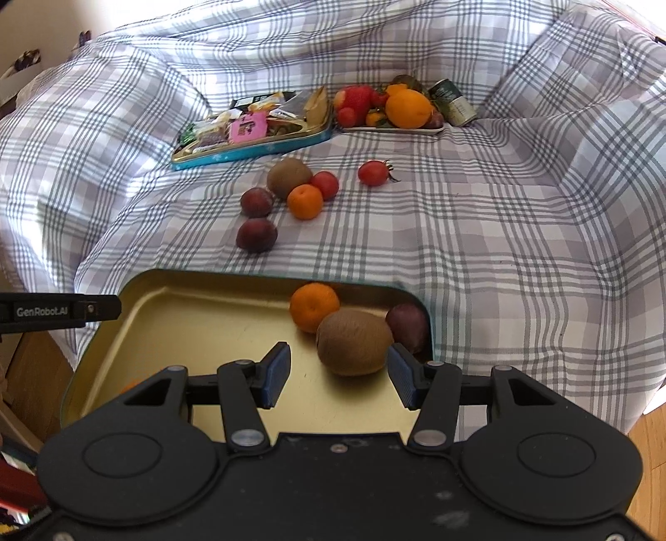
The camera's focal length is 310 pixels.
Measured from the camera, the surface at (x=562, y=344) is 23 centimeters away.
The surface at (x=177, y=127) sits 55 centimeters from the camera.
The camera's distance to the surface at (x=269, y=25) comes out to 47 centimeters.
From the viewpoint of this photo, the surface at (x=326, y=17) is 45 centimeters away.
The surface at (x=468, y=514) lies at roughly 4 centimeters from the camera.
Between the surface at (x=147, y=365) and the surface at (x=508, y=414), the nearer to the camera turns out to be the surface at (x=508, y=414).
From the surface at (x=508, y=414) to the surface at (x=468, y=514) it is 3 centimeters.
